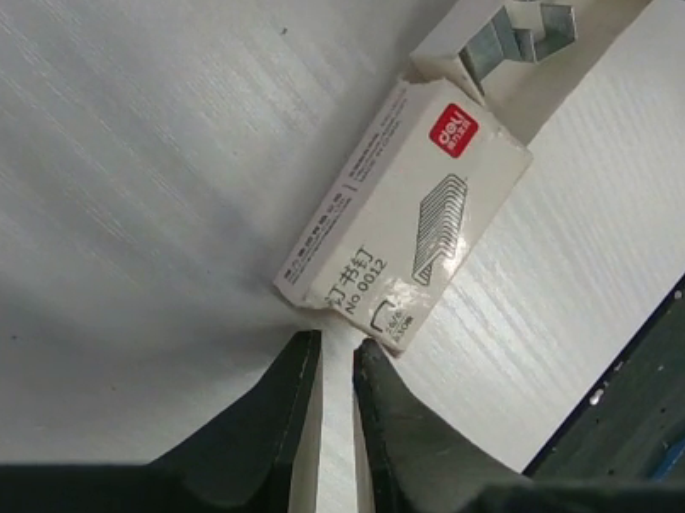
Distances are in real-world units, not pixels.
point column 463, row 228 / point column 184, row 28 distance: 6.8 centimeters
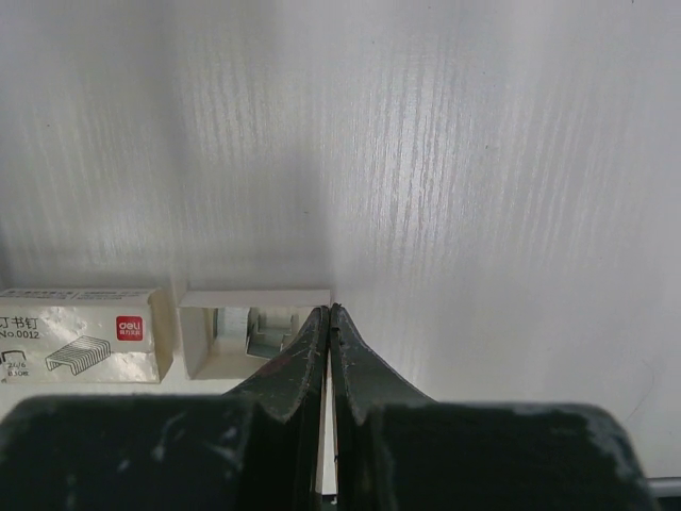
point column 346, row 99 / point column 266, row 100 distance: 2.5 centimeters
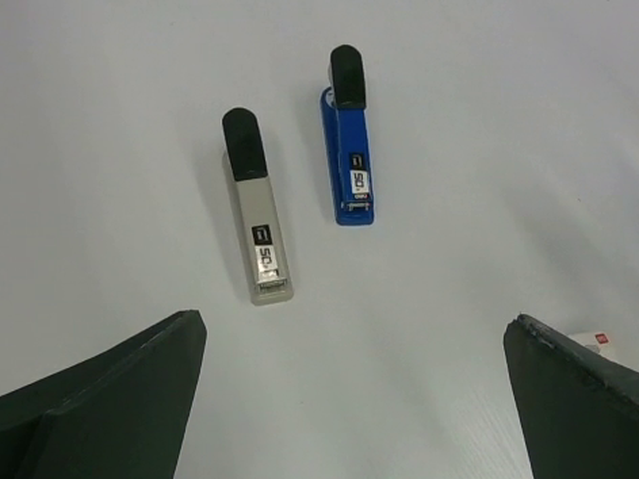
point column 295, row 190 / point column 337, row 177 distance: 3.8 centimeters
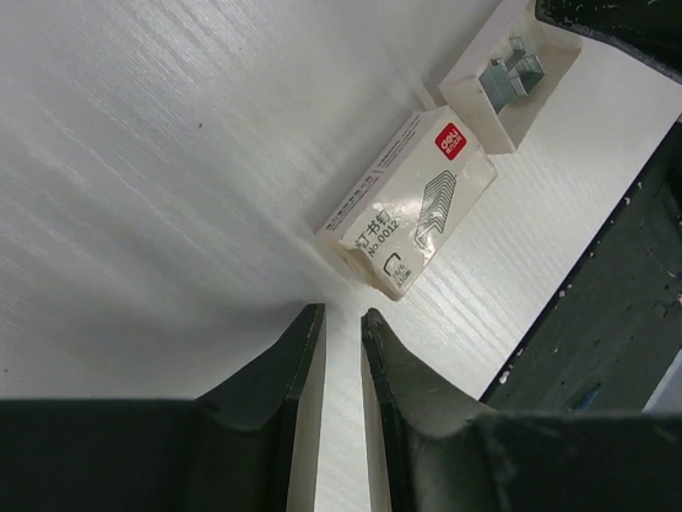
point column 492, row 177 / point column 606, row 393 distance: 16.1 centimeters
